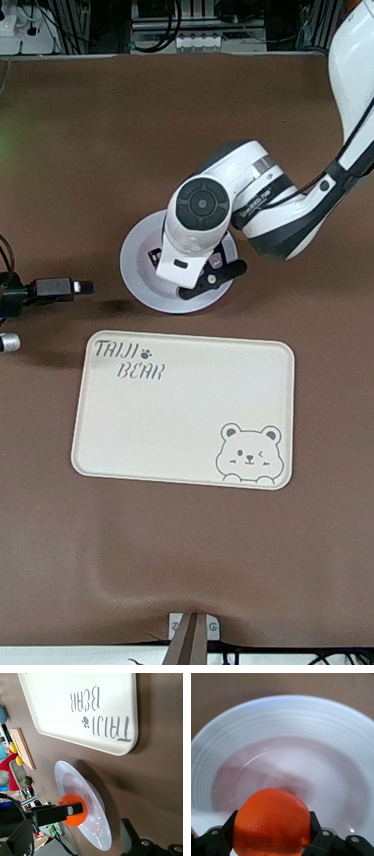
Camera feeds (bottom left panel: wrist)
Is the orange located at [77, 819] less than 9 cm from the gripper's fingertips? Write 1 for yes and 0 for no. 0
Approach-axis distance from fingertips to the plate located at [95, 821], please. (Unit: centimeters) 17.6 cm.
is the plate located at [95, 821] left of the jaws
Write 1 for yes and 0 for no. 0
